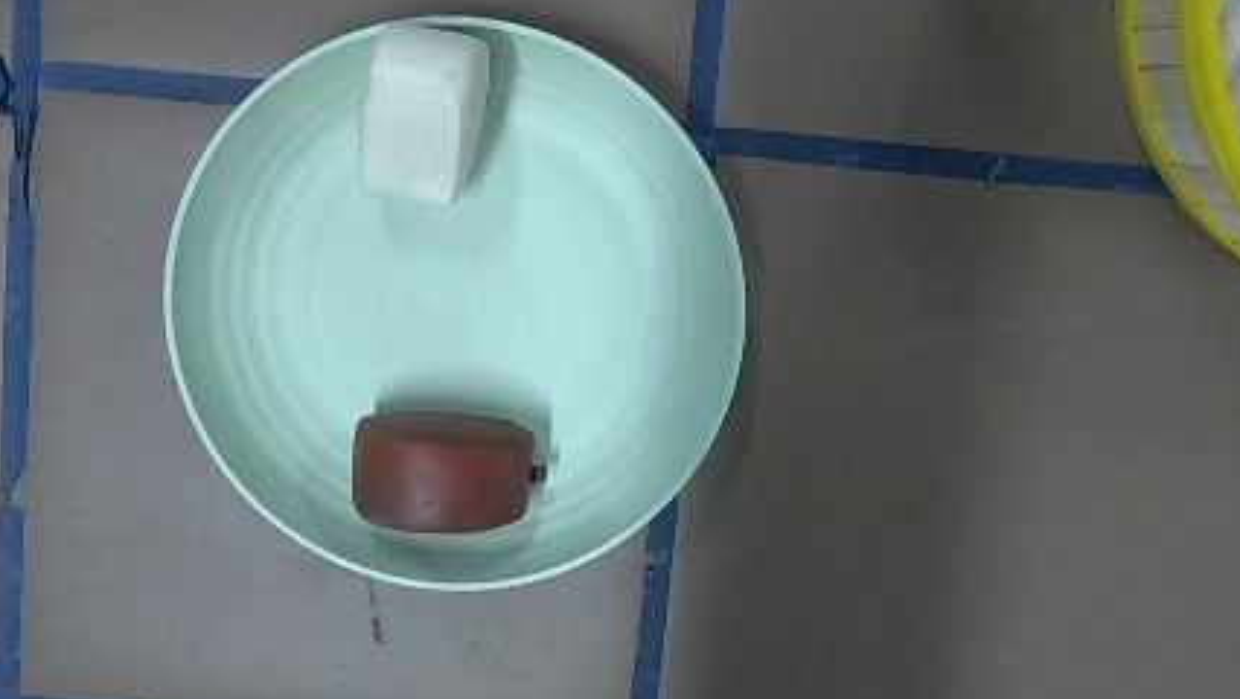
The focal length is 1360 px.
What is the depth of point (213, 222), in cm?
46.9
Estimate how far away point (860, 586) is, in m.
0.521
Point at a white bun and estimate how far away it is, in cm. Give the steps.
Pixel: (432, 117)
Edge pixels: (406, 198), (439, 30)
Span in the image = √((439 − 406)² + (198 − 30)²) = 171 px
Physical span ≈ 5.7 cm
Distance from the camera = focal length × physical span / span in the image = 1360 × 5.7 / 171 = 45.3 cm
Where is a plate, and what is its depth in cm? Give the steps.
Pixel: (577, 275)
Edge pixels: (164, 304), (746, 304)
Span in the image = 746 − 164 = 582 px
Physical span ≈ 20.0 cm
Distance from the camera = focal length × physical span / span in the image = 1360 × 20.0 / 582 = 46.7 cm
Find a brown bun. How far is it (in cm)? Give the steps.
Pixel: (449, 473)
Edge pixels: (448, 415), (448, 534)
Span in the image = 534 − 415 = 119 px
Physical span ≈ 4.2 cm
Distance from the camera = focal length × physical span / span in the image = 1360 × 4.2 / 119 = 48.0 cm
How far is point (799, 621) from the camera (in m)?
0.523
